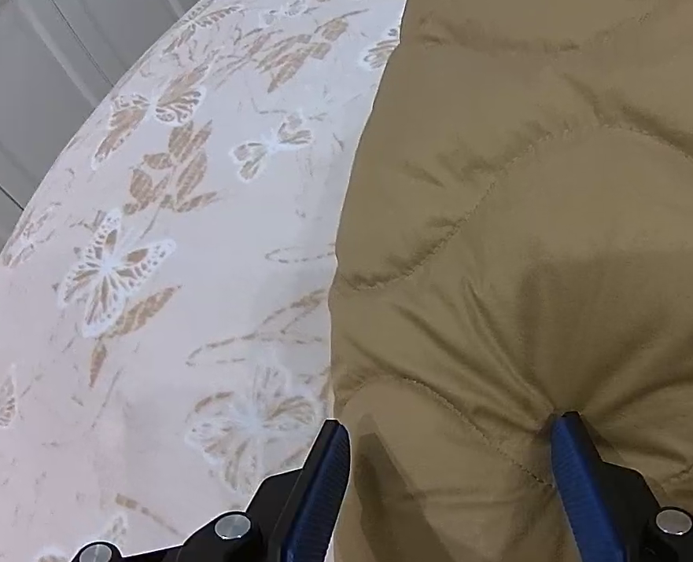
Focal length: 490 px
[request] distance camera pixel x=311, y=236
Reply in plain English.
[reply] It's roughly 10.9 inches from the lens.
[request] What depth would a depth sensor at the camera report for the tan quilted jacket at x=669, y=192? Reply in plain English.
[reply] That's 3.3 inches.
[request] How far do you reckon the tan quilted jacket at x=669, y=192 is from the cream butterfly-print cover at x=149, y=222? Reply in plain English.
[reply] Estimated: 13.3 inches.
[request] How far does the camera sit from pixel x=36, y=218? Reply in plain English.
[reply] Maybe 17.0 inches.
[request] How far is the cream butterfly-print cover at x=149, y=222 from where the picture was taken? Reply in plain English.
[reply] About 13.5 inches from the camera.
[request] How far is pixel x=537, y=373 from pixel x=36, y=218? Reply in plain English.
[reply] They're about 19.9 inches apart.
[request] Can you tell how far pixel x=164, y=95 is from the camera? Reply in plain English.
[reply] 18.1 inches or so.
